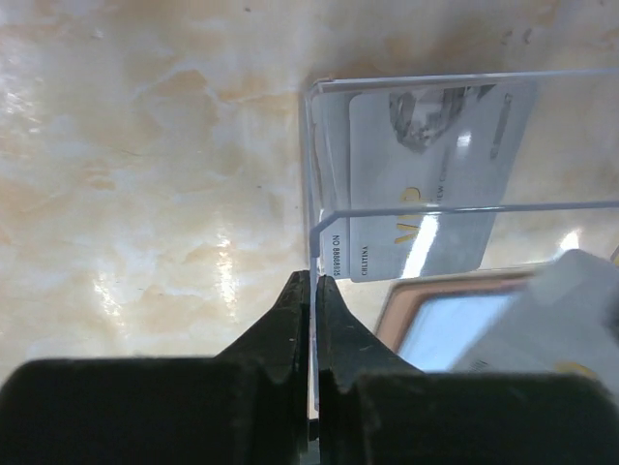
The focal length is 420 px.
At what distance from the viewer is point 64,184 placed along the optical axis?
0.135 m

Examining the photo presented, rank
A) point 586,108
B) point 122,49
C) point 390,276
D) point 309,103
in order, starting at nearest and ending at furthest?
point 122,49, point 309,103, point 586,108, point 390,276

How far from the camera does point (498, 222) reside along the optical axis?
18.5 centimetres

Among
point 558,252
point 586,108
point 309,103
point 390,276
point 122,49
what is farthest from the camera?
point 558,252

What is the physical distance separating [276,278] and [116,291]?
0.067 metres

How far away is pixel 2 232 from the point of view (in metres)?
0.144

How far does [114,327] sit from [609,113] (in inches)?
8.82

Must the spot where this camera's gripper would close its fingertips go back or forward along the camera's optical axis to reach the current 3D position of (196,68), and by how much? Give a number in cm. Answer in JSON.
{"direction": "back", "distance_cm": 3.1}

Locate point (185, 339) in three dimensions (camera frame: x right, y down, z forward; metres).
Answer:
(-0.061, 0.053, 0.206)

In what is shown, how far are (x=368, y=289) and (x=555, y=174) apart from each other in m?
0.096

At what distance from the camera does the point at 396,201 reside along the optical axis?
160mm

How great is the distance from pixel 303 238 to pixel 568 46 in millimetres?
114

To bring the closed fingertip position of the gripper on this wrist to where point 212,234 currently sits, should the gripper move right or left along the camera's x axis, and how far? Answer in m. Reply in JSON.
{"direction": "left", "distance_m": 0.039}

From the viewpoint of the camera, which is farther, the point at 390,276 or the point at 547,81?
the point at 390,276

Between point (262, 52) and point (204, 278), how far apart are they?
0.320ft

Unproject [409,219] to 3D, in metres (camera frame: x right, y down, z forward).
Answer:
(0.040, -0.005, 0.167)

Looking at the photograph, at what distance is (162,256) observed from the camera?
16.5cm

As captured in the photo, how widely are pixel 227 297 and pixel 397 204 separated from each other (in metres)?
0.087

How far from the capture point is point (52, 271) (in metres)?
0.160

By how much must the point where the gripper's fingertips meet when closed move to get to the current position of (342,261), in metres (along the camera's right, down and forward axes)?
(0.013, -0.007, 0.028)

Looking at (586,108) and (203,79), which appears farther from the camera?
(586,108)

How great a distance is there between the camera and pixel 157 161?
13.6cm

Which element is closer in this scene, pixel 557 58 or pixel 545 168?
pixel 557 58

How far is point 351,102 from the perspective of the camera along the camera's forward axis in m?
0.132

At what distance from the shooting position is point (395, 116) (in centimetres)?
13.8

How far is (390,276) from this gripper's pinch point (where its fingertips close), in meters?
0.051

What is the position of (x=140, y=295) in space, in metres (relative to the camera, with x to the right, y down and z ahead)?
(-0.072, 0.027, 0.179)
